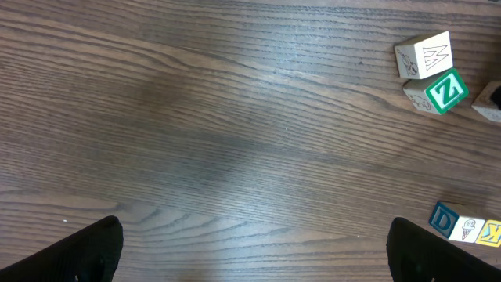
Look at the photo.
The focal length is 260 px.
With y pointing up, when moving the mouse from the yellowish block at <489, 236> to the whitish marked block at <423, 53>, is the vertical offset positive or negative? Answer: positive
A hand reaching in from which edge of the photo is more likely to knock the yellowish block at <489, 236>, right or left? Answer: right
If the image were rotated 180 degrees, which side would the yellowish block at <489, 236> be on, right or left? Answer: left
